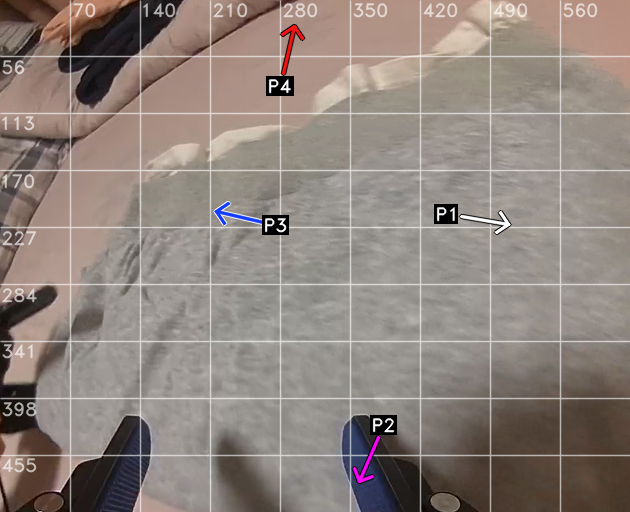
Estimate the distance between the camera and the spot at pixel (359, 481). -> 3.8 in.
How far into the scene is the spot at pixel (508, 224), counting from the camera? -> 6.0 in.
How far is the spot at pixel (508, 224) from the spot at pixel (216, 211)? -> 6.5 in.
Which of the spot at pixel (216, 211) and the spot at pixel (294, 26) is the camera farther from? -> The spot at pixel (294, 26).
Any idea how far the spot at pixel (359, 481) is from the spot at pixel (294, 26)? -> 19.4 in.
